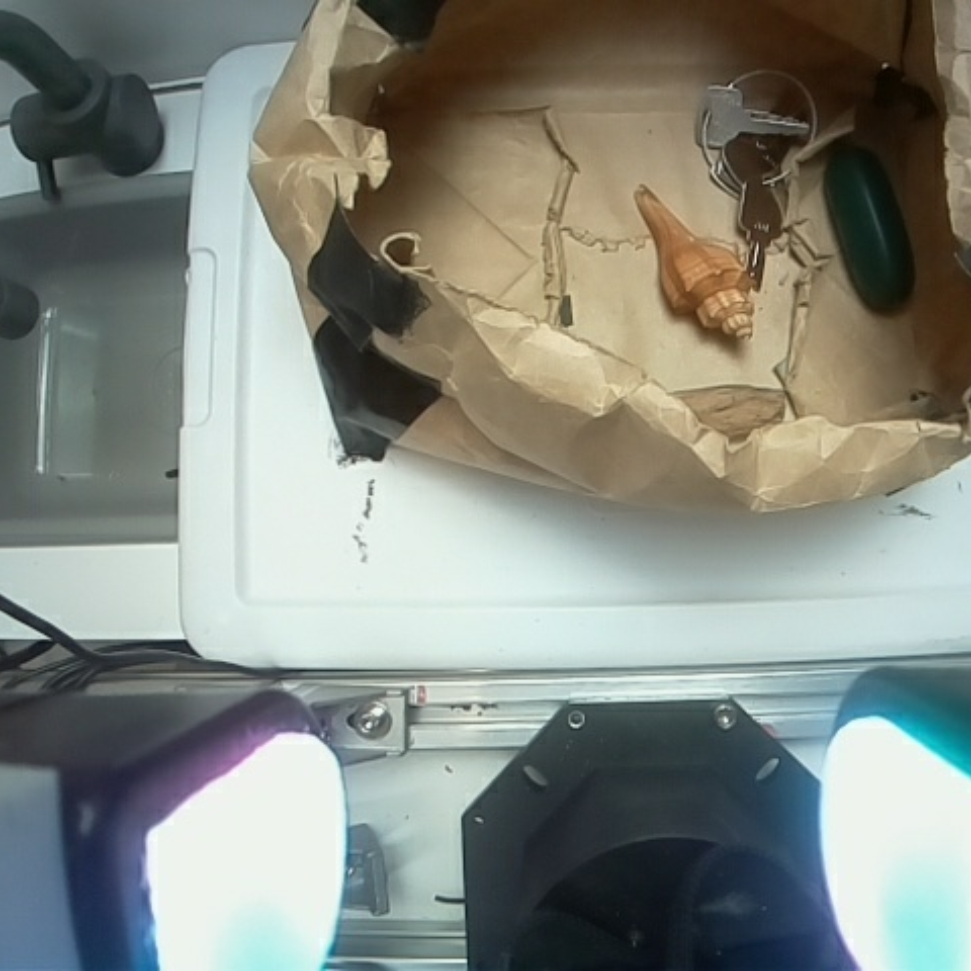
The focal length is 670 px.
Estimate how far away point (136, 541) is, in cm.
31.4
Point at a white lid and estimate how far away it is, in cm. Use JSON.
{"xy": [615, 587], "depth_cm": 28.7}
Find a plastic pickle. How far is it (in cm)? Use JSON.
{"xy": [870, 227], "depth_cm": 27.7}
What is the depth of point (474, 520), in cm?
29.2
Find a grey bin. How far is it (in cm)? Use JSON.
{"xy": [57, 387], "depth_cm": 34.1}
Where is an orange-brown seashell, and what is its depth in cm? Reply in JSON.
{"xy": [694, 266], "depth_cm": 27.3}
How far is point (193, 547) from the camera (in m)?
0.295
